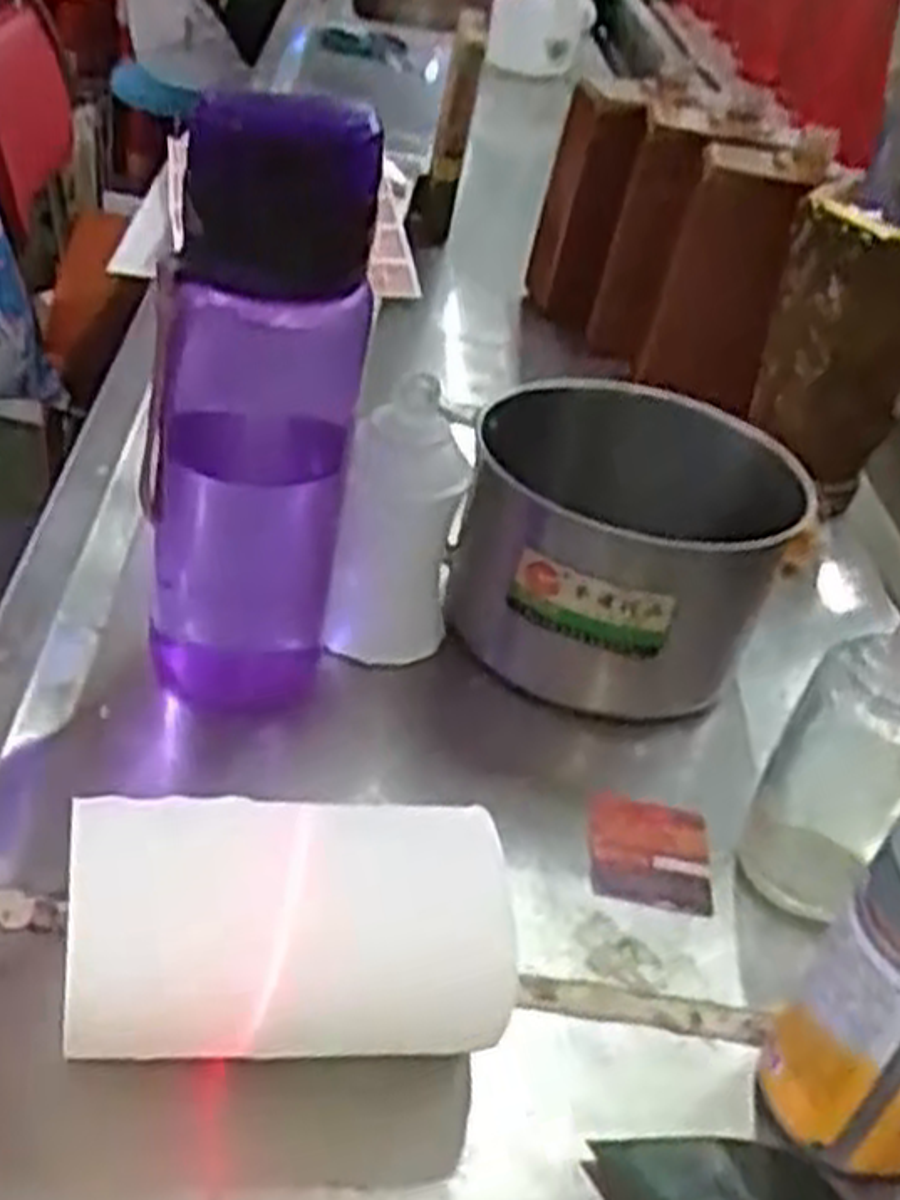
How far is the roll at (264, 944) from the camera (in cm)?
39.7
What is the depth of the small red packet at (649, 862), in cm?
48.7
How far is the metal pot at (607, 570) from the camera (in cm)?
56.7
